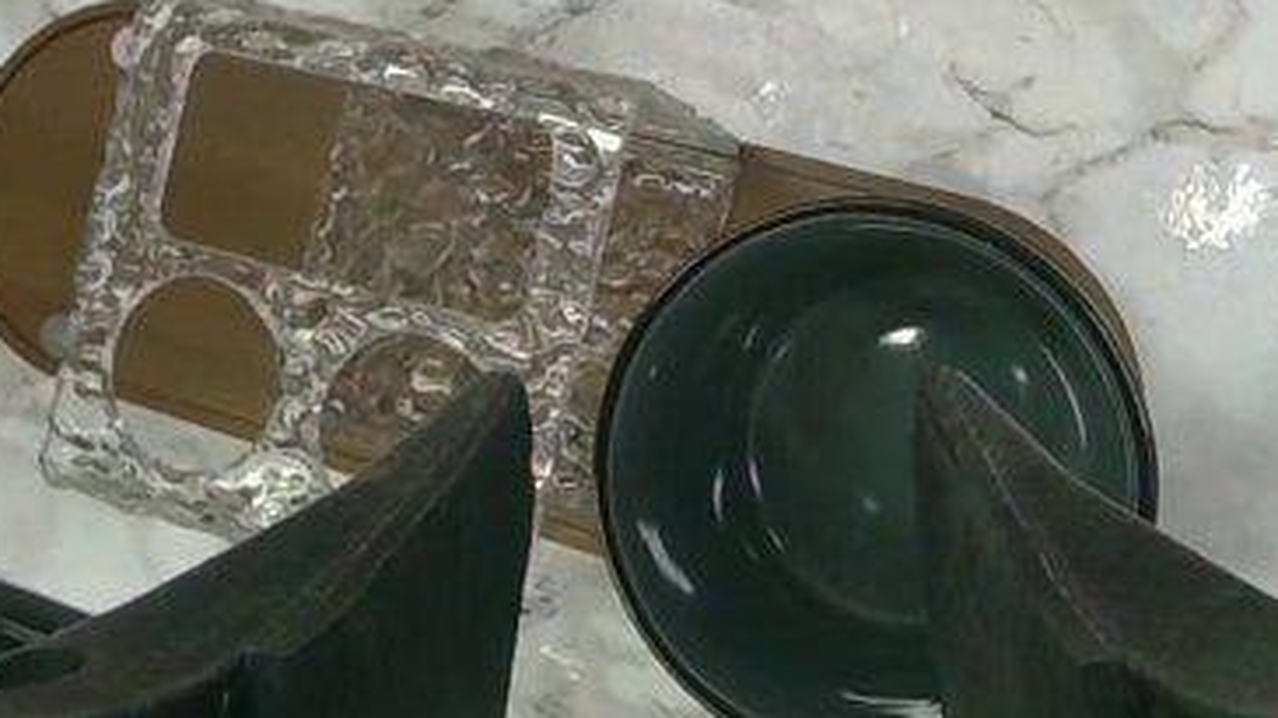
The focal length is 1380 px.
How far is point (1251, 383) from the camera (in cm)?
31.7
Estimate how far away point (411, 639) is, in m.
0.100
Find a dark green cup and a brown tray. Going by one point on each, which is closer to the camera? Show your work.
Dark green cup: at (758, 411), depth ≈ 29.4 cm
Brown tray: at (36, 131), depth ≈ 35.7 cm
Depths: 29.4 < 35.7
Closer to the camera: dark green cup
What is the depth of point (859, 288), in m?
0.294
